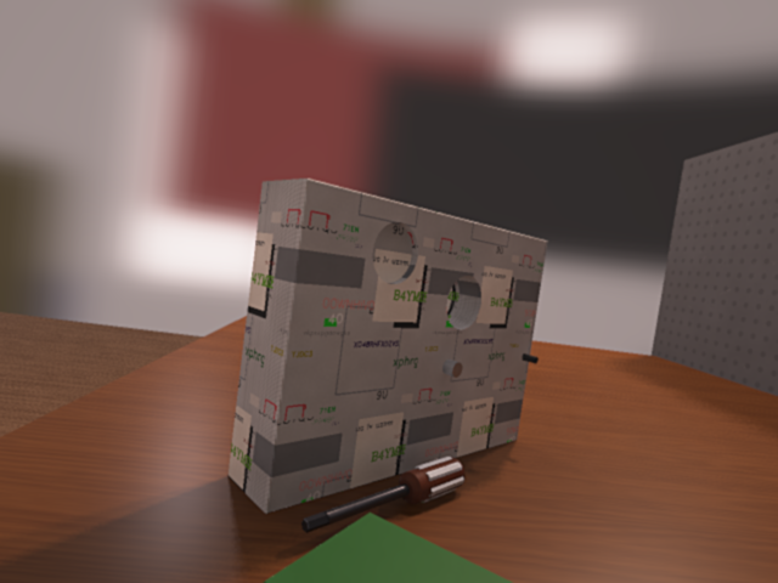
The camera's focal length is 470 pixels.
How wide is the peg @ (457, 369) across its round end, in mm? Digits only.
9
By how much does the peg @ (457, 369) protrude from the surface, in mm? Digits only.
7
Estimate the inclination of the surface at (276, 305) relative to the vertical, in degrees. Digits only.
0
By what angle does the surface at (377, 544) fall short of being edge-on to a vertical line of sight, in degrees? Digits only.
90
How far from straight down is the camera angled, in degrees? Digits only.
87
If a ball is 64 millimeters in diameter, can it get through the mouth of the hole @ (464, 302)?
No
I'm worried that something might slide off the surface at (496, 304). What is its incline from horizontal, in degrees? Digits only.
90
